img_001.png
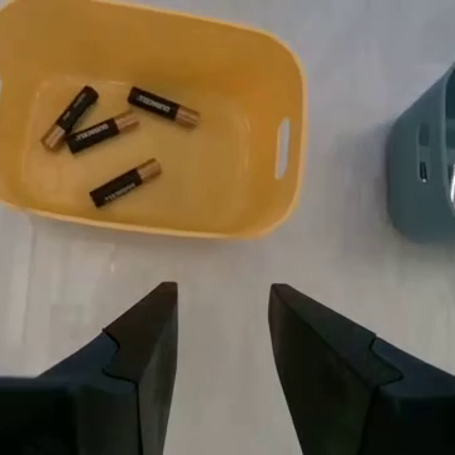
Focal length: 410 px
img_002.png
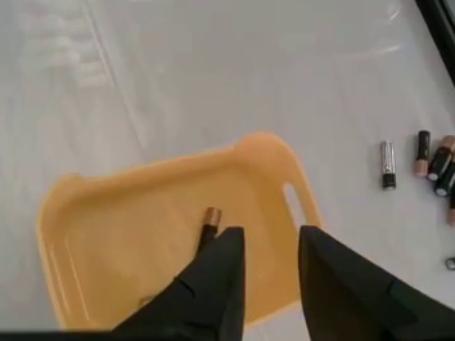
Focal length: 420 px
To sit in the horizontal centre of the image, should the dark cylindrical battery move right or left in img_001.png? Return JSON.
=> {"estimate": "right"}
